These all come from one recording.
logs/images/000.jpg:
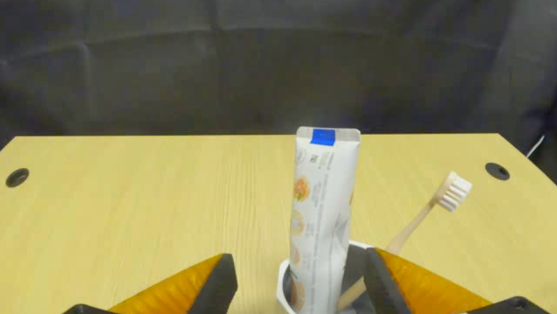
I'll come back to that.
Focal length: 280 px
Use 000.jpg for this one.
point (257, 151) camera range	43 cm
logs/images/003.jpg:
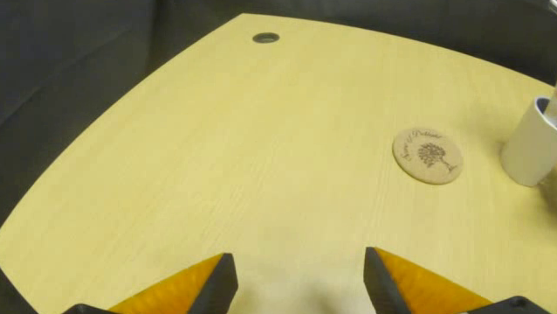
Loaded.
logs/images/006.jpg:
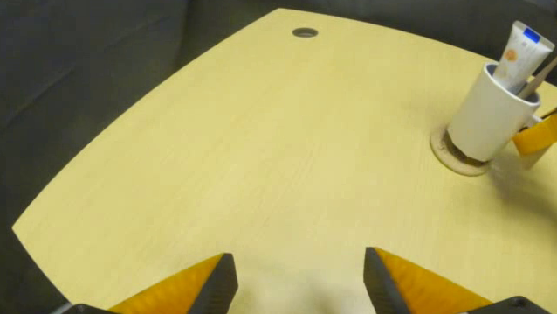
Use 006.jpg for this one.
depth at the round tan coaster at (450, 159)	32 cm
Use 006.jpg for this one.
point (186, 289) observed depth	11 cm
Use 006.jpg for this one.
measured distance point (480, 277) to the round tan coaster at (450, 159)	19 cm
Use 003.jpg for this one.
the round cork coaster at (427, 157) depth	31 cm
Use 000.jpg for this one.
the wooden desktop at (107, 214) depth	30 cm
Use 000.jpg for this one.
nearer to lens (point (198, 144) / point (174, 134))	point (198, 144)
